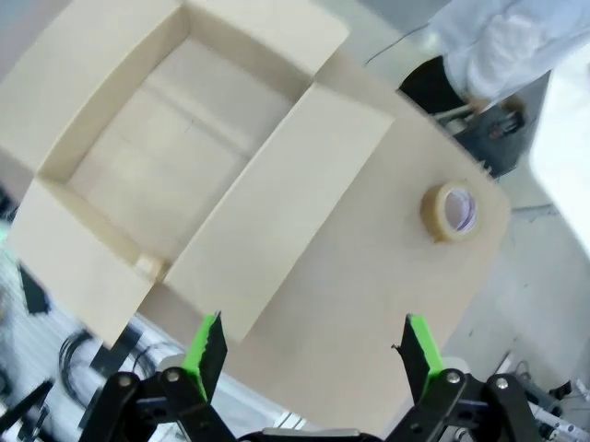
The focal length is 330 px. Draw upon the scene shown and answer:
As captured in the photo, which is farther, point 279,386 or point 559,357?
point 559,357

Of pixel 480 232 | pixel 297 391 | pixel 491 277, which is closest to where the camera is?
pixel 297 391

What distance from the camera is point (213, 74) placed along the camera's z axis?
50.8 centimetres

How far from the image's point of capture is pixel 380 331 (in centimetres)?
54.2

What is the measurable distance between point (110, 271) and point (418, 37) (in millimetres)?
1953

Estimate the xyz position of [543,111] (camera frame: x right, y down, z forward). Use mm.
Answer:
(680, -321, 680)

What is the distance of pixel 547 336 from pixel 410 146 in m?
2.115

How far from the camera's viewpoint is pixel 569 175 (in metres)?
0.680

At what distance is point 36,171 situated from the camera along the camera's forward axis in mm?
361

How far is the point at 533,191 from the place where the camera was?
5.559 feet

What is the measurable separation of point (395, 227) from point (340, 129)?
0.224 metres

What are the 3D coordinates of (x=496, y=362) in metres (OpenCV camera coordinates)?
(1.222, 0.813, 1.631)

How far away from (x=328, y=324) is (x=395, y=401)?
213mm

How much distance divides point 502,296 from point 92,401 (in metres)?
1.981

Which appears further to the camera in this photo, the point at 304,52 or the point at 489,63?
the point at 489,63

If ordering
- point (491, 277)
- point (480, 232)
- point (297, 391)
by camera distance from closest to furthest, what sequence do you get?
point (297, 391) < point (480, 232) < point (491, 277)

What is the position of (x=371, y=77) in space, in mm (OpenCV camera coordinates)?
(143, -282, 561)

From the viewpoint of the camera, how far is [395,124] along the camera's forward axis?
1.851 feet

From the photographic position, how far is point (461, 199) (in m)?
0.557

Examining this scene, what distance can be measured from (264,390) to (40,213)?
444 millimetres

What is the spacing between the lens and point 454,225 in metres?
0.574

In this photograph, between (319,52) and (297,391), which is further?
(297,391)

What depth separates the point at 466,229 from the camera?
54.0 centimetres
